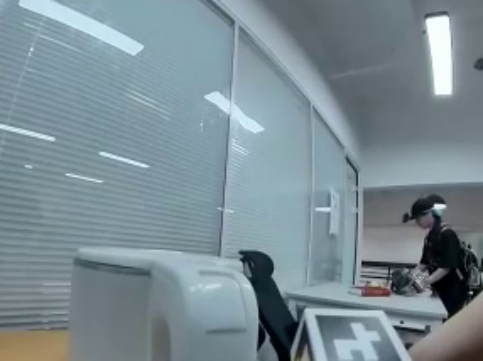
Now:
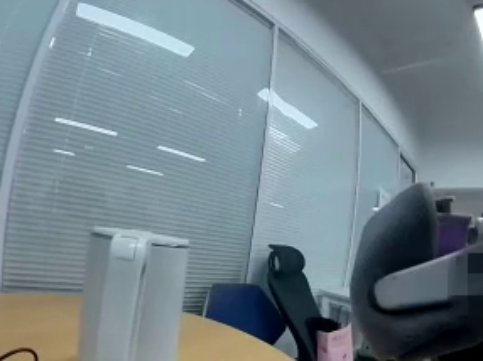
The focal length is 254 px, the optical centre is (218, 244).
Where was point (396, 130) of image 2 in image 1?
[340, 133]
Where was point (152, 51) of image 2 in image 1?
[107, 39]
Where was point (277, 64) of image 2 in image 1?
[238, 63]
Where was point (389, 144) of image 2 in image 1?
[336, 146]
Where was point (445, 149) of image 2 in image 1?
[384, 149]
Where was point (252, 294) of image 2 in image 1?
hidden
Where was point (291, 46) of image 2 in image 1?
[249, 45]
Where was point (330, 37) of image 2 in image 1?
[281, 41]
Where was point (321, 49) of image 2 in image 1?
[274, 52]
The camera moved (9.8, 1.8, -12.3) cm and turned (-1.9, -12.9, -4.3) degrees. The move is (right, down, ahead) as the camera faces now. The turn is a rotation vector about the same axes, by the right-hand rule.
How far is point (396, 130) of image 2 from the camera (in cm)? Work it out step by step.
Match in image 1: (340, 133)
Lens distortion: too large to triangulate
Estimated depth ≈ 228.5 cm
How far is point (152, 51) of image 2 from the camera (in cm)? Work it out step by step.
Match in image 1: (107, 39)
Lens distortion: too large to triangulate
Estimated depth ≈ 88.5 cm
